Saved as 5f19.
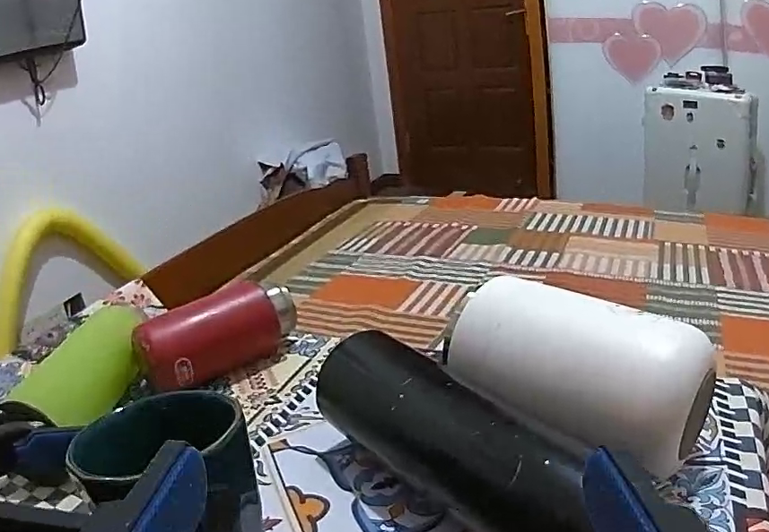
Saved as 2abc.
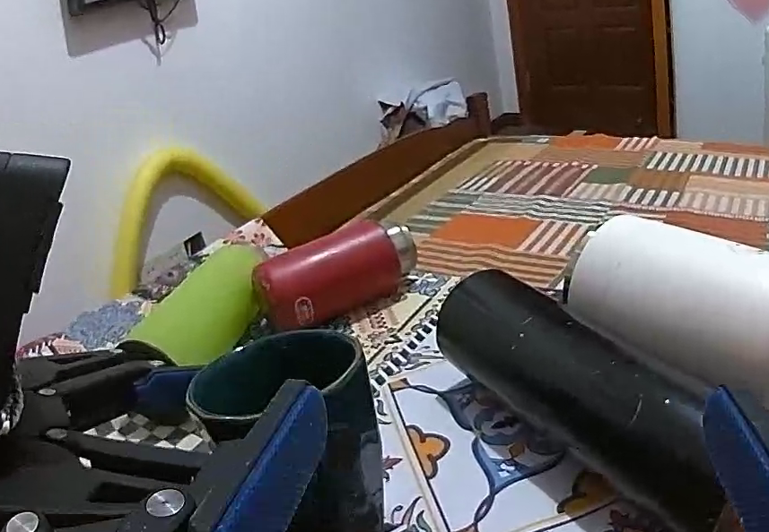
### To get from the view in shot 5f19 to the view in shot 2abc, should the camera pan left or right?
left

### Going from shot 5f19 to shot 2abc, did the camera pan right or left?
left

